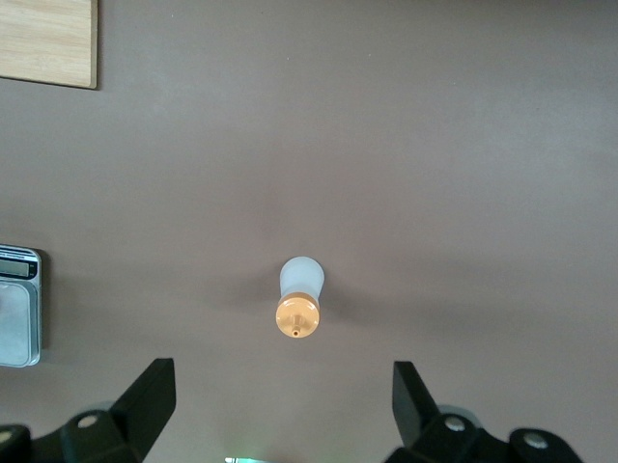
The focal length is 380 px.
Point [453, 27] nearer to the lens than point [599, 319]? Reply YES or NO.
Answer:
YES
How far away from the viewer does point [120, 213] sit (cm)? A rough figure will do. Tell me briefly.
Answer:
About 59 centimetres.
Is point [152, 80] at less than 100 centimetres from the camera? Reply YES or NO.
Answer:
YES
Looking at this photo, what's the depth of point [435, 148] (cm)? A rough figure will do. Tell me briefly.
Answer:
56 centimetres.
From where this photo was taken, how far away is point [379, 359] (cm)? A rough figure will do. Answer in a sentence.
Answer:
It's 64 centimetres away.
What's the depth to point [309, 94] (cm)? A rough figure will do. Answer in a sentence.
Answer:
The depth is 55 centimetres.
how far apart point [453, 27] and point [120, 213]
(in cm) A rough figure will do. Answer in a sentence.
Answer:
I'd say 57 centimetres.
